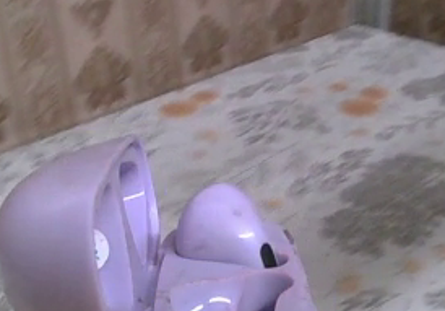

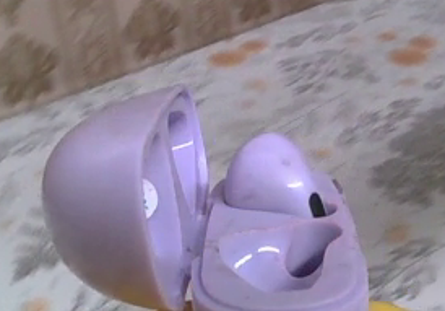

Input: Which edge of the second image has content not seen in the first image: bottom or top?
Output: Bottom.
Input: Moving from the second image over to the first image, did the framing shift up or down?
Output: Up.
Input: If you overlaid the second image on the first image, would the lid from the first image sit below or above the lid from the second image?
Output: Below.
